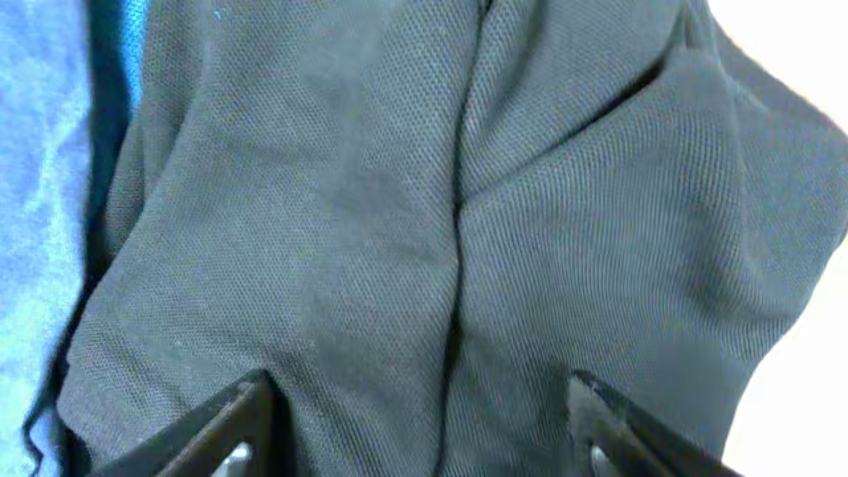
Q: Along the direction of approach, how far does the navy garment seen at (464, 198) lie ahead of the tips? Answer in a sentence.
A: In the pointing direction, the distance still to close between the jaws and the navy garment seen at (464, 198) is 1.1 cm.
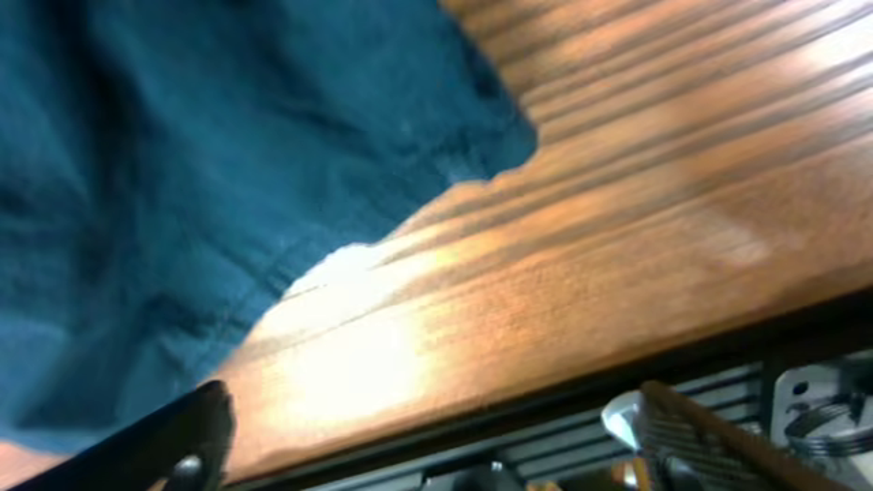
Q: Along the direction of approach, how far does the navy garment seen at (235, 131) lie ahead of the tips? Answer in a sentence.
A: In the pointing direction, the distance still to close between the jaws and the navy garment seen at (235, 131) is 6.4 cm.
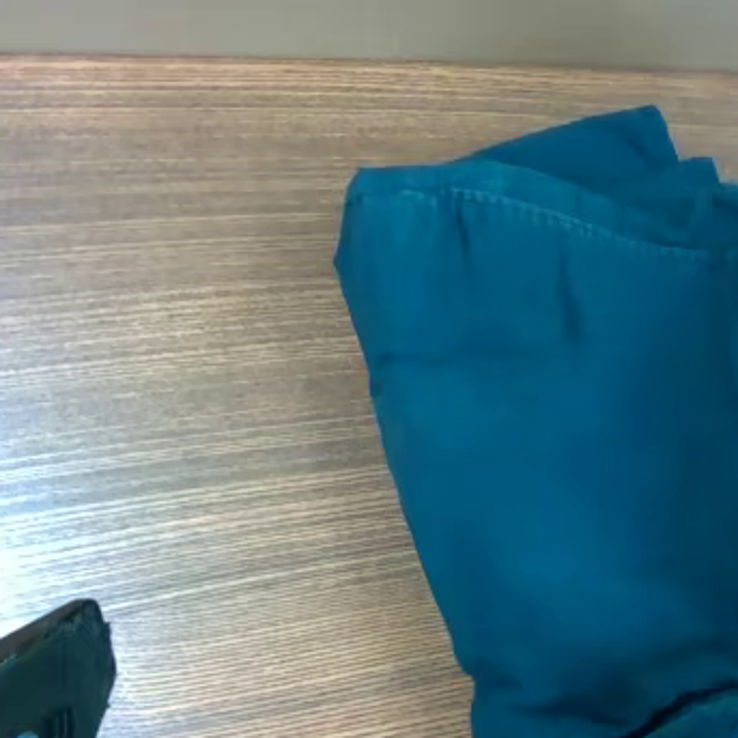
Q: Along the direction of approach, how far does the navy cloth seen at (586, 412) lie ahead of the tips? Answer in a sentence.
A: In the pointing direction, the distance still to close between the jaws and the navy cloth seen at (586, 412) is 22.0 cm.
